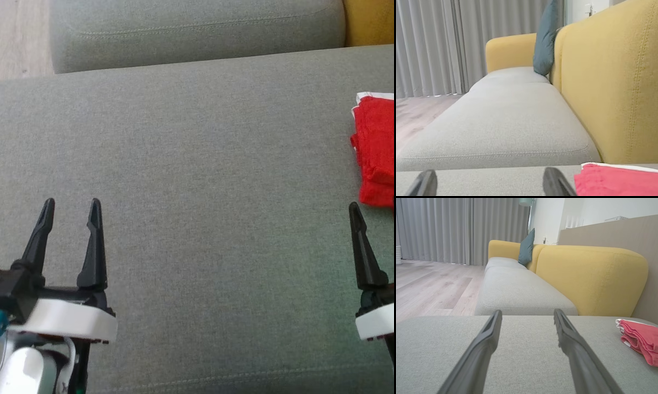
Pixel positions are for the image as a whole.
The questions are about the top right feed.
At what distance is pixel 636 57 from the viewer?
57.9cm

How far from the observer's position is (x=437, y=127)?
0.816 meters

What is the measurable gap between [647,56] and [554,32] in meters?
1.399

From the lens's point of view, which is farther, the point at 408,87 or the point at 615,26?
the point at 408,87

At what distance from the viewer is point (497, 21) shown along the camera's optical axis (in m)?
3.757

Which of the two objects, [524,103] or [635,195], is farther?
[524,103]

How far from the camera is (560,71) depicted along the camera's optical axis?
1.754 m

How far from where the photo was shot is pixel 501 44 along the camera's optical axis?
295.8 cm

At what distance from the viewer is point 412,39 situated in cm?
374.5

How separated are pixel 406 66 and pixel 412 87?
311 mm

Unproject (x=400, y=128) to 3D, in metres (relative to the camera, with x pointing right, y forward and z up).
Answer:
(-1.102, 2.190, -0.247)

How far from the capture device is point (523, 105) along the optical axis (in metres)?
1.028

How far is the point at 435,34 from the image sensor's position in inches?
147.22

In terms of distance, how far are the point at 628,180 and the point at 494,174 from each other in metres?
0.229

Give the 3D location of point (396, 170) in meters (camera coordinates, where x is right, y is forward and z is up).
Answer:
(-0.349, 0.651, -0.190)

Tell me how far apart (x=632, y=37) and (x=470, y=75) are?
134.70 inches

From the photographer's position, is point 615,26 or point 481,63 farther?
point 481,63

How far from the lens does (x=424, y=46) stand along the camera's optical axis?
3.765 meters

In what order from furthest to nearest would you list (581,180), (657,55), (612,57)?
1. (612,57)
2. (657,55)
3. (581,180)

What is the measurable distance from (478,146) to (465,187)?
11.18 inches

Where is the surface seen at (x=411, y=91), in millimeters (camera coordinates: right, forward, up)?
(-1728, 3875, 113)

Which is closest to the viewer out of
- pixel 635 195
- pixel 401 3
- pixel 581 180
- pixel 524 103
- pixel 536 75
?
pixel 635 195

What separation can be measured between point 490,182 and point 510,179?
1.29 inches
